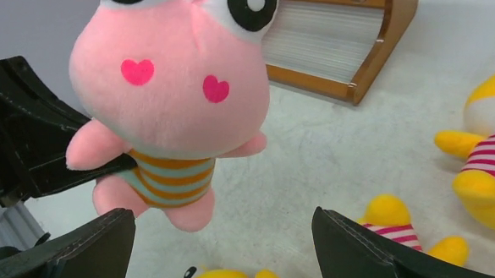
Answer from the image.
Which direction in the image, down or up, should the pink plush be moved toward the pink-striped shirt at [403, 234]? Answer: Down
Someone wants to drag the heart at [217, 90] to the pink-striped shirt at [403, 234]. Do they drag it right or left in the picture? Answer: Right
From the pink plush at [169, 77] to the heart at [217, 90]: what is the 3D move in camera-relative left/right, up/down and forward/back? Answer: Right: 2.4 centimetres / down: 0.5 centimetres / forward: 0.7 centimetres
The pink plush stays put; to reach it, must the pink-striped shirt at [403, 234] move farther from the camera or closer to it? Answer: Closer
